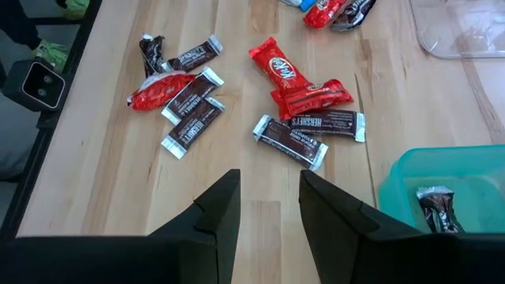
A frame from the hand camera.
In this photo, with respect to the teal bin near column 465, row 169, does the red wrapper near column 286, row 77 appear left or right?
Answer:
left
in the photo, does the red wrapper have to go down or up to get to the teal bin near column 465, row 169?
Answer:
down
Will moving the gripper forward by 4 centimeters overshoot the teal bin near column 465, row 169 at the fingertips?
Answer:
No
